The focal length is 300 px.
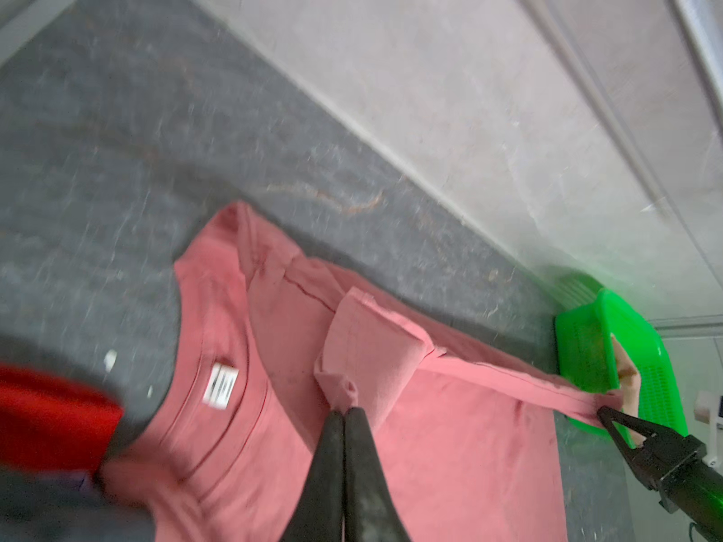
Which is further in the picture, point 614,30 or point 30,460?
point 614,30

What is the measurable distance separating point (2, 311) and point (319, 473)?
24.4cm

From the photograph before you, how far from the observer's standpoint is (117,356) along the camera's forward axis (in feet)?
0.685

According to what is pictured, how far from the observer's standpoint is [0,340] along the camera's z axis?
0.176m

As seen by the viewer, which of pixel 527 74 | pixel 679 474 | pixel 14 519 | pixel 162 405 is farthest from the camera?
pixel 679 474

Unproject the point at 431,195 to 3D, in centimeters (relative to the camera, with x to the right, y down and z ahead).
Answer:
(10.9, -11.3, 48.5)

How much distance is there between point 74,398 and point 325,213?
255 millimetres

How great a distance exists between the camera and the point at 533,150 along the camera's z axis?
1.379 ft

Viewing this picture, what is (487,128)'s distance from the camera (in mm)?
402

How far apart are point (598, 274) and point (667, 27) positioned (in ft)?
1.515

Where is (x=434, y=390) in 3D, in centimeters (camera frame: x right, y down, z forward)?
(9.0, 14.0, 39.4)

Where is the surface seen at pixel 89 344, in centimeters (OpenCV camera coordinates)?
(-18.8, 4.7, 20.1)

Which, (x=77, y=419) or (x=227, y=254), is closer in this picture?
(x=77, y=419)

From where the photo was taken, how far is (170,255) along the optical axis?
242mm

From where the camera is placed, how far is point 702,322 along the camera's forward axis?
716 mm

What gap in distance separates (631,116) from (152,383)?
0.543m

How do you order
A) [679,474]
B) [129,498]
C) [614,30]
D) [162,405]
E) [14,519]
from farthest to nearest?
1. [679,474]
2. [614,30]
3. [162,405]
4. [129,498]
5. [14,519]

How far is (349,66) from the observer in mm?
359

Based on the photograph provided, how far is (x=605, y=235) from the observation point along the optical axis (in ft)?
1.783

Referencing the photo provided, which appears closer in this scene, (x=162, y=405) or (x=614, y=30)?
(x=162, y=405)

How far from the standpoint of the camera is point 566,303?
0.697 m

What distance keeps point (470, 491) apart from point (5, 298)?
1.582ft

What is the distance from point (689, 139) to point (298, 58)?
47.4 cm
